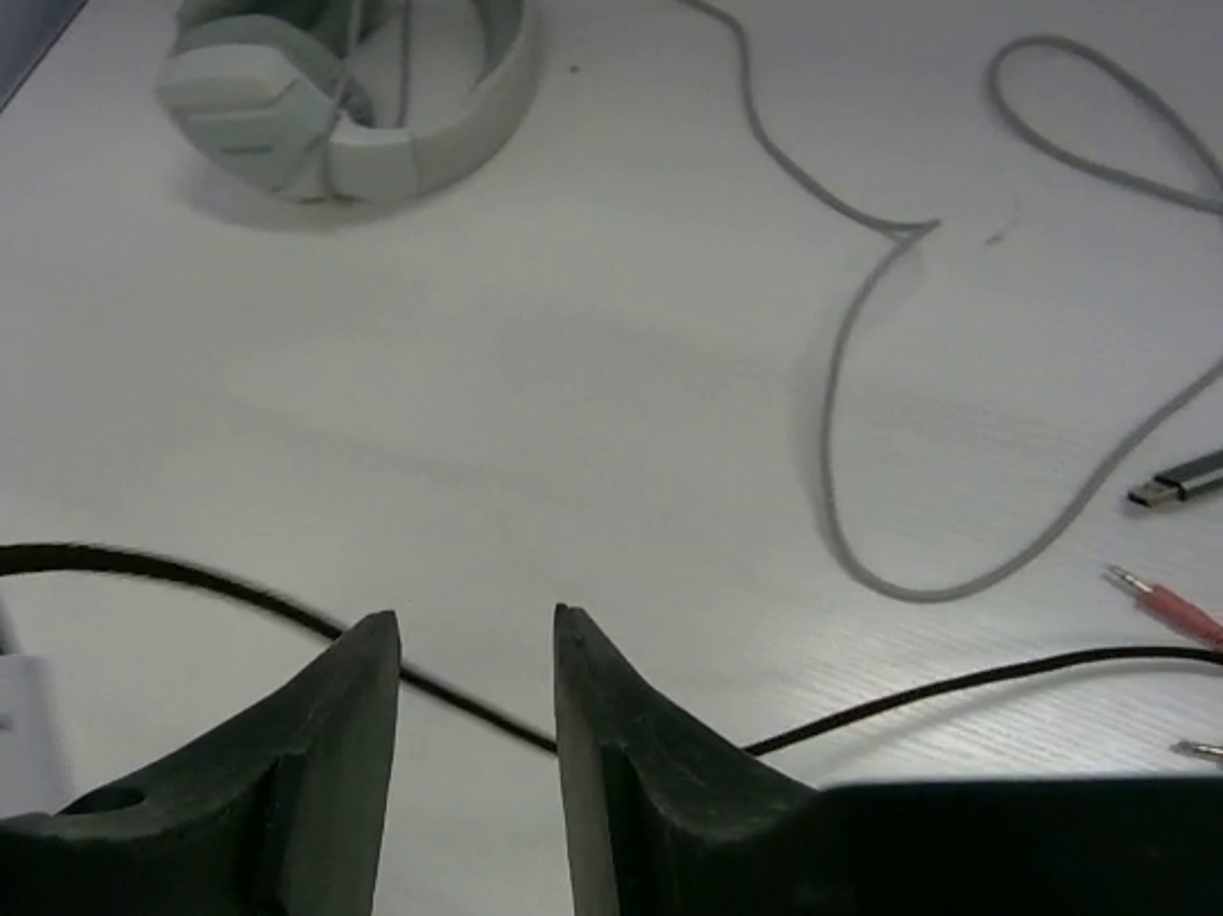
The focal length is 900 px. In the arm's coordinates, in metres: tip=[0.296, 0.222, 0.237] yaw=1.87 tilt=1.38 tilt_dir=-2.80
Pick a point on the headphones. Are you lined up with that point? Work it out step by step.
Headphones: pixel (254, 73)
Going straight down, the gripper lands at: (650, 836)
Gap right in the picture ≈ -0.146 m
Gap up in the picture ≈ 0.344 m
Picture right, in the arm's axes = (cos(yaw), sin(yaw)) = (cos(1.87), sin(1.87)) = (-0.295, 0.956)
Picture up, in the arm's axes = (-sin(yaw), cos(yaw)) = (-0.956, -0.295)
Move = gap right × picture right + gap up × picture up = -0.146 × (-0.295, 0.956) + 0.344 × (-0.956, -0.295) = (-0.286, -0.241) m
New position = tip + move = (0.296, 0.222) + (-0.286, -0.241) = (0.010, -0.019) m
Length of the move = √((-0.286)² + (-0.241)²) = 0.374 m
Lined up (within 0.02 m)? 0.374 ≥ 0.02, so no
